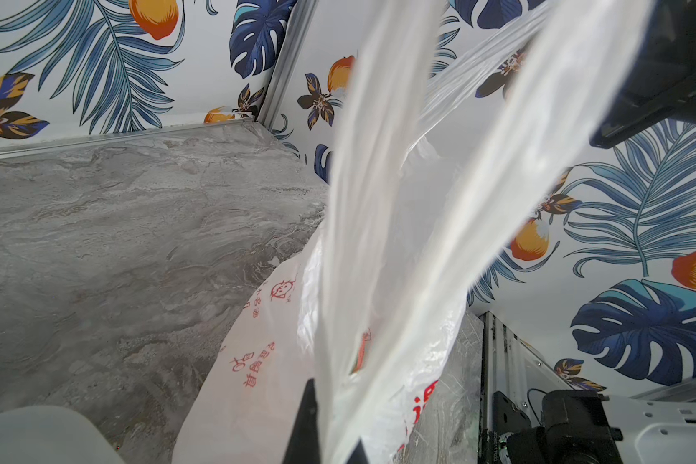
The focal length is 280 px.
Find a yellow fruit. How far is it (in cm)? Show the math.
Location: (162, 25)
Edges: (134, 19), (177, 19)
Size in pixels = 177 − 134 = 43 px
Physical size ≈ 6.1 cm
Depth = focal length × physical size ÷ size in pixels = 280 × 6.1 ÷ 43 = 39.7 cm
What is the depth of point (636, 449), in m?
0.302
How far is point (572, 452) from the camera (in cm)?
33.3
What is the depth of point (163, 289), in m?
0.336
